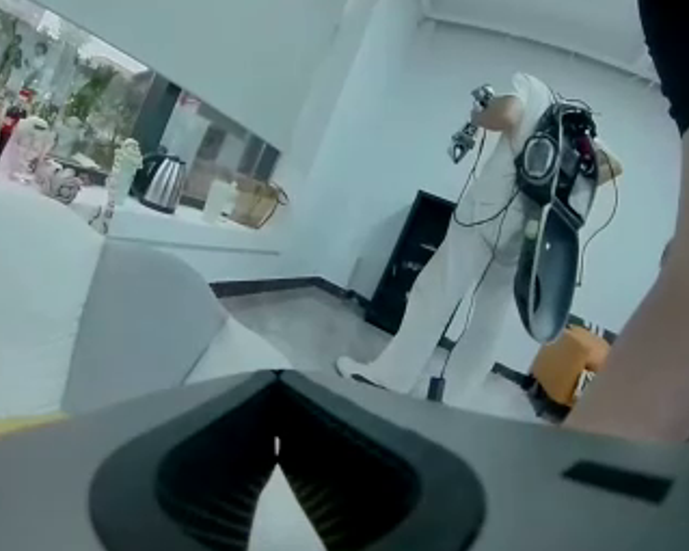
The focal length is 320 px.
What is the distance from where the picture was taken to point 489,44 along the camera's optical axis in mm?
2946

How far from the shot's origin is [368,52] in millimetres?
2466

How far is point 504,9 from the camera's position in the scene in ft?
9.429

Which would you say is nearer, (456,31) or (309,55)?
(309,55)

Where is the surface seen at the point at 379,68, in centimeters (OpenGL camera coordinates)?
(39.0, 189.9, -267.8)

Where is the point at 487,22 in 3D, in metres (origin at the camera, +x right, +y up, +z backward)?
(1.781, 2.768, -3.009)

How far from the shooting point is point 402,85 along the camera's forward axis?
3052 millimetres

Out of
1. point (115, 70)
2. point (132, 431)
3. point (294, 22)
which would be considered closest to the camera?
point (132, 431)

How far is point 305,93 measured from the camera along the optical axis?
8.141 feet

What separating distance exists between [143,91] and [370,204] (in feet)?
7.595

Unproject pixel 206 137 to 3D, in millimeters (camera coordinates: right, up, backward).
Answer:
(-844, 852, -1767)

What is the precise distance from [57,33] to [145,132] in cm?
62.4

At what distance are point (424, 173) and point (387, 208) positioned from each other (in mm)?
479

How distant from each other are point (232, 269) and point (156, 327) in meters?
1.722

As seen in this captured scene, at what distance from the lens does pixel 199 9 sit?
1.185 metres

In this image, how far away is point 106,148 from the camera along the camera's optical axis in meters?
1.056

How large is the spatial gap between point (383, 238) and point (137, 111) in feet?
7.840

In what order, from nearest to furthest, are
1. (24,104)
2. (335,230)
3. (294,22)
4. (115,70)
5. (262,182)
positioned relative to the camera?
1. (24,104)
2. (115,70)
3. (294,22)
4. (262,182)
5. (335,230)

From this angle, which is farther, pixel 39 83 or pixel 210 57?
pixel 210 57

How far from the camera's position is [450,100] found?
2.973 metres

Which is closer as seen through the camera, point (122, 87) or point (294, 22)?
point (122, 87)

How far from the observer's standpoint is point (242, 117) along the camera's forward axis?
6.165ft

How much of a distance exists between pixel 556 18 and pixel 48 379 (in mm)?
4582
